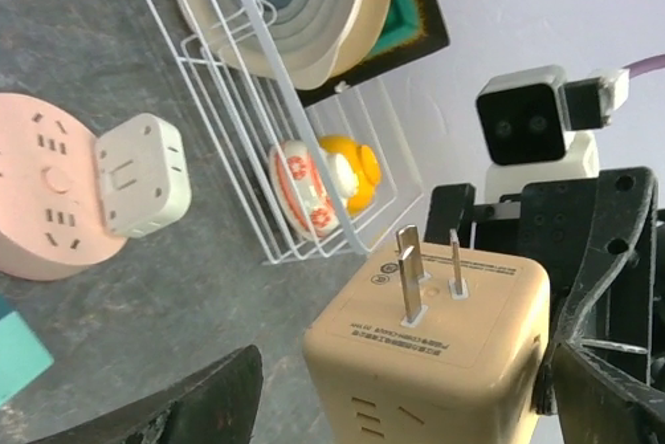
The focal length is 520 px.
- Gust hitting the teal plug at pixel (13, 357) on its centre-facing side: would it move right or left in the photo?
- left
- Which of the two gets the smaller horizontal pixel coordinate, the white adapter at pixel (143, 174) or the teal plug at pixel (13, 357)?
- the teal plug
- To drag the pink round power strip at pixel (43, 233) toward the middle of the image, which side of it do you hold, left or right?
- right
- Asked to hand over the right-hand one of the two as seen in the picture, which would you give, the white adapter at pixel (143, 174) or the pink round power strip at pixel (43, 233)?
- the white adapter
